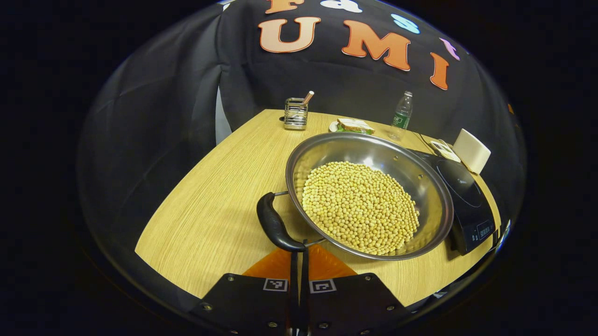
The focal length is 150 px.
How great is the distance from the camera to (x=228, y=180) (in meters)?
0.256

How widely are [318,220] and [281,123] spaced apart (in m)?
0.406

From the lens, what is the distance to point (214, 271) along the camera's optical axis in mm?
121

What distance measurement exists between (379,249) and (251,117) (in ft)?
3.019

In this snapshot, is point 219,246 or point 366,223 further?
point 366,223

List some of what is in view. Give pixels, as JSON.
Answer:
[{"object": "pot", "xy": [369, 195]}]

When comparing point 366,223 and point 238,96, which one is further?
point 238,96

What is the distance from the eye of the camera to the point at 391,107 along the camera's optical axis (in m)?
0.618

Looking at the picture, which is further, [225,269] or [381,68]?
[381,68]

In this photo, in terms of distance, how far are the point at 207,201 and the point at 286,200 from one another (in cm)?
13.6

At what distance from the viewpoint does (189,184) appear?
236 millimetres

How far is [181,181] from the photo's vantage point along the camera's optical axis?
23.8cm

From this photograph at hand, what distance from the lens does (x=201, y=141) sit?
0.621 m

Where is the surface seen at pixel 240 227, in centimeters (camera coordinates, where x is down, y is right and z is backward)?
(9.1, -8.2, -18.3)

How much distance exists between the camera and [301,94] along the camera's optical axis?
67.7cm

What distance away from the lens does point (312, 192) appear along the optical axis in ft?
0.759

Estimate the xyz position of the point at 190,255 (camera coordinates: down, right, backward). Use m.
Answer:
(0.133, -0.148, -0.129)

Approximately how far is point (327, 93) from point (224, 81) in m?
0.565
